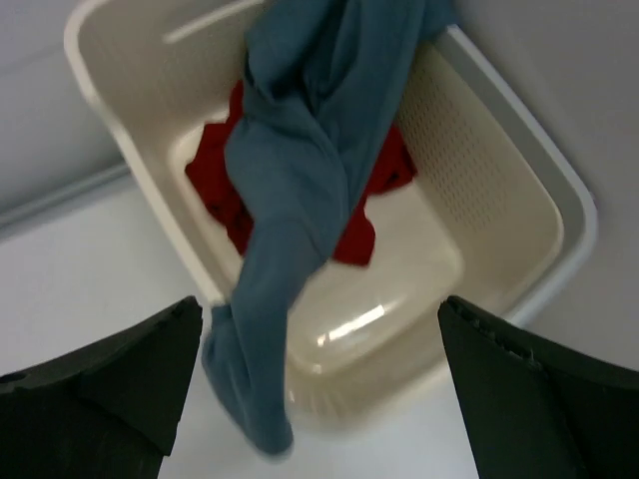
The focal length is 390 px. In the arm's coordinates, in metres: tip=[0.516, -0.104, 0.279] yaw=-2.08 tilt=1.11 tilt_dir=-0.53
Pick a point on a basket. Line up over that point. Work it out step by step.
Basket: at (528, 211)
Going straight down, the gripper lands at: (305, 331)
Offset right in the image ≈ 0.189 m
Offset up in the image ≈ 0.093 m
Image right, in the arm's axes = (cos(yaw), sin(yaw)) = (cos(-2.08), sin(-2.08)) = (-0.487, -0.873)
Image up, in the arm's axes = (-sin(yaw), cos(yaw)) = (0.873, -0.487)
Move = offset right × image right + offset up × image up = 0.189 × (-0.487, -0.873) + 0.093 × (0.873, -0.487) = (-0.011, -0.210) m
New position = tip + move = (0.516, -0.104) + (-0.011, -0.210) = (0.505, -0.314) m
Length of the move = √((-0.011)² + (-0.210)²) = 0.210 m
Lined up to begin with (within 0.02 m)? 0.210 ≥ 0.02, so no
